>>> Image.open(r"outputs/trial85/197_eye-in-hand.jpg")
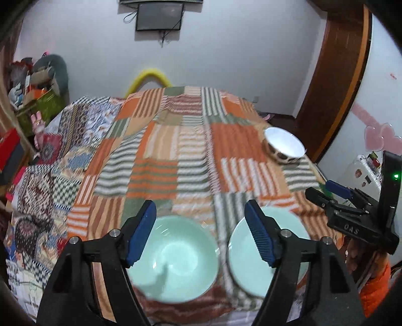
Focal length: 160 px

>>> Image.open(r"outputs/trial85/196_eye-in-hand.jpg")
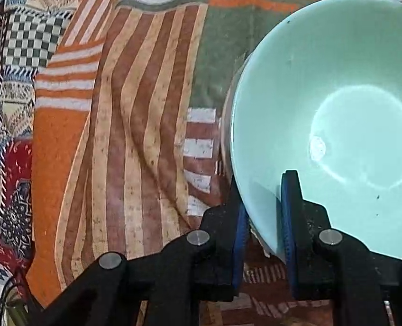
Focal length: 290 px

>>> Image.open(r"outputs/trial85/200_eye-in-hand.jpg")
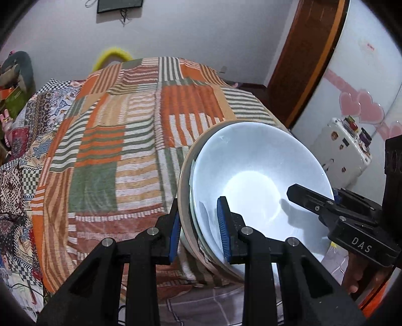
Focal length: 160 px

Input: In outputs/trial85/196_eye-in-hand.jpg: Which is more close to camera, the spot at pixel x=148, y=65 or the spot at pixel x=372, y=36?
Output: the spot at pixel x=372, y=36
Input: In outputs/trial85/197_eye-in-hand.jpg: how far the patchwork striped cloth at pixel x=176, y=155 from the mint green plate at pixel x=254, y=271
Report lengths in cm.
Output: 32.8 centimeters
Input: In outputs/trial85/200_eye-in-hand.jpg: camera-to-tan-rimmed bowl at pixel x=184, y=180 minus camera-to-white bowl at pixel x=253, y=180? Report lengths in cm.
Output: -5.3 centimeters
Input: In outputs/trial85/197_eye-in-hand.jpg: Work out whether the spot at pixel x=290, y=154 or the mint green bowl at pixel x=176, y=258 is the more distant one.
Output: the spot at pixel x=290, y=154
